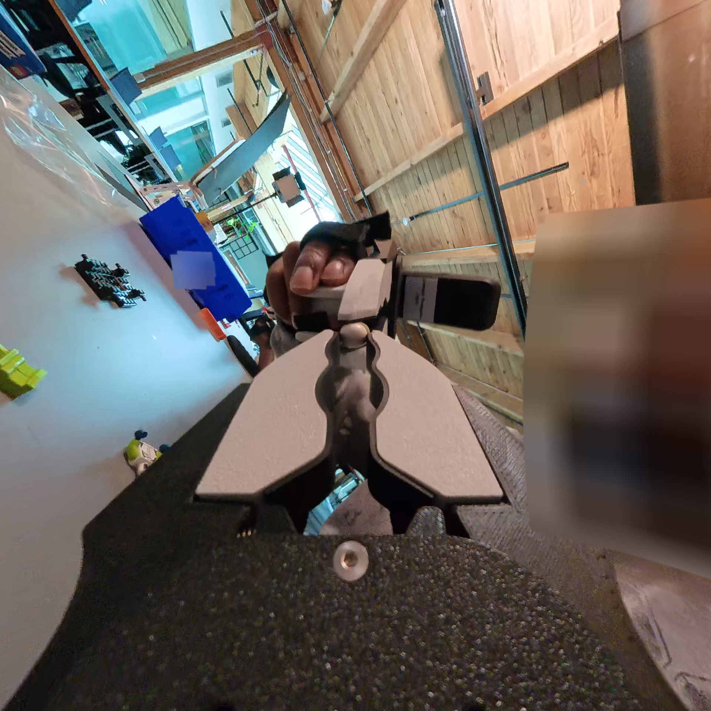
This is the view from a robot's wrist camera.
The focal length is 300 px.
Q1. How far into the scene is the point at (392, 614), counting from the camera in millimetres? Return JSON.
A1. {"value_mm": 43}

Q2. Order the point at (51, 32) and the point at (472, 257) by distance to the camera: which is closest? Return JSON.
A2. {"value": "point at (51, 32)"}

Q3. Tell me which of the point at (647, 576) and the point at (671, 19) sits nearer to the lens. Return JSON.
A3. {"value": "point at (647, 576)"}

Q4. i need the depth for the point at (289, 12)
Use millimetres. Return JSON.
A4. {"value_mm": 3721}

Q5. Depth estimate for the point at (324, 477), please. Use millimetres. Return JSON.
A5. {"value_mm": 71}

